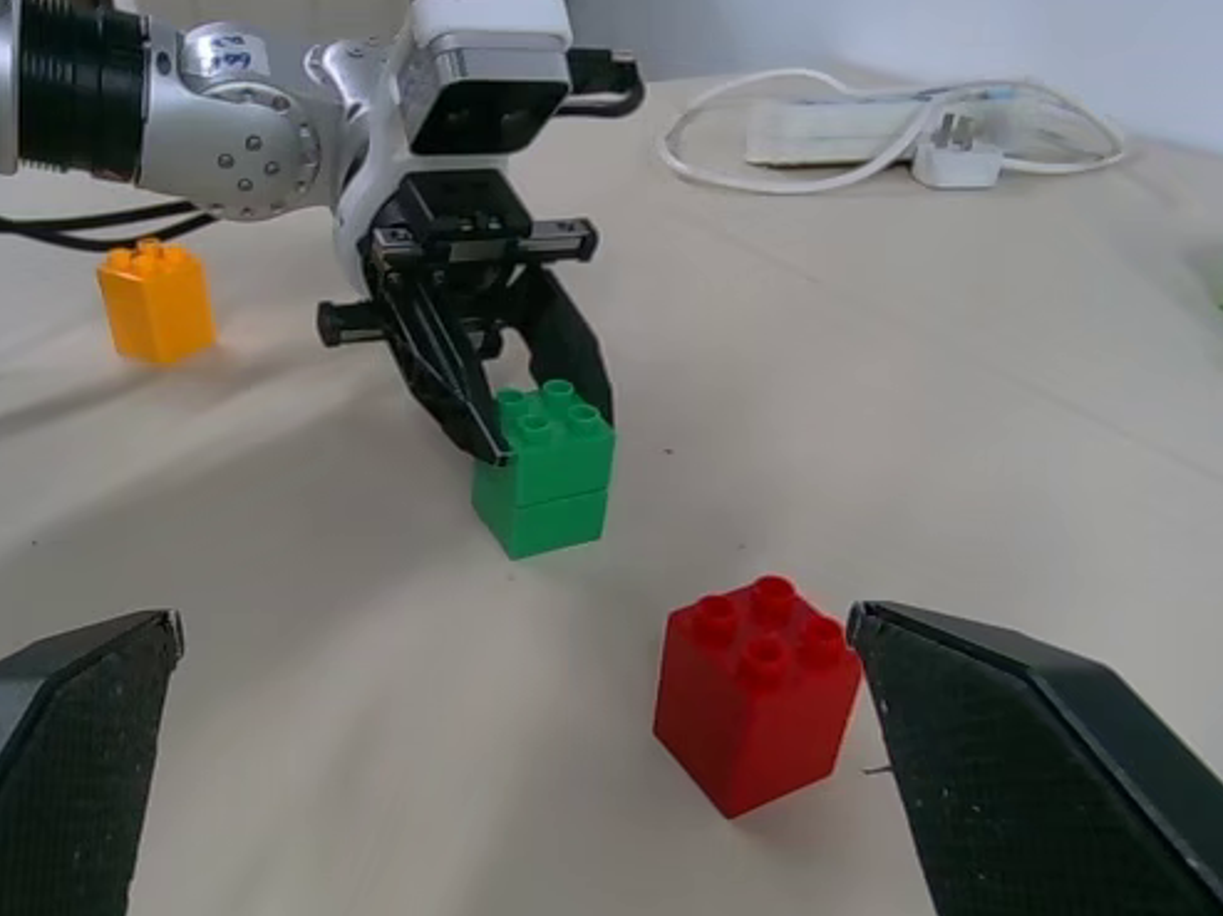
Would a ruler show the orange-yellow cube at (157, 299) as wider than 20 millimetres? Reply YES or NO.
YES.
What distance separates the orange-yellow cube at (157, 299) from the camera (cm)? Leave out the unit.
41.0
